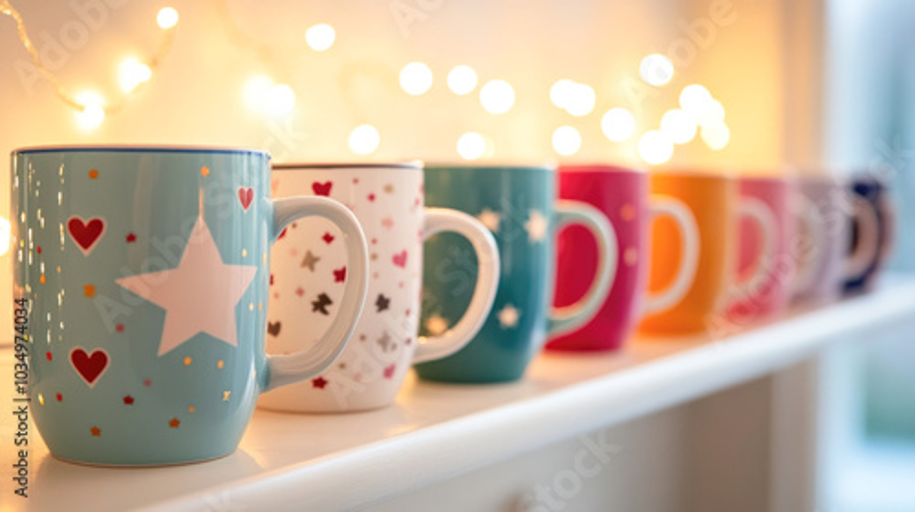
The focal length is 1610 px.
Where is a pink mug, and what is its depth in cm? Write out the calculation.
Location: (632, 253)
Edges: (606, 350), (628, 169)
Span in pixels = √((628 − 606)² + (350 − 169)²) = 182 px
Real span ≈ 9.4 cm
Distance from the camera = focal length × real span / span in pixels = 1610 × 9.4 / 182 = 83.2 cm
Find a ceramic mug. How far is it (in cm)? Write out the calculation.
Location: (160, 297)
Edges: (145, 461), (171, 147)
Span in pixels = √((171 − 145)² + (461 − 147)²) = 315 px
Real span ≈ 11.3 cm
Distance from the camera = focal length × real span / span in pixels = 1610 × 11.3 / 315 = 57.8 cm
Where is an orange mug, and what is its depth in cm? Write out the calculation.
Location: (710, 249)
Edges: (683, 333), (703, 172)
Span in pixels = √((703 − 683)² + (333 − 172)²) = 162 px
Real span ≈ 9.2 cm
Distance from the camera = focal length × real span / span in pixels = 1610 × 9.2 / 162 = 91.4 cm
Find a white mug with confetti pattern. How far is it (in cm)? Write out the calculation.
Location: (385, 289)
Edges: (337, 410), (396, 163)
Span in pixels = √((396 − 337)² + (410 − 163)²) = 254 px
Real span ≈ 10.5 cm
Distance from the camera = focal length × real span / span in pixels = 1610 × 10.5 / 254 = 66.6 cm
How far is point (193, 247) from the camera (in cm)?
57.3
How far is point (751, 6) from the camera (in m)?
1.23
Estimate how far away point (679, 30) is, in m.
1.15
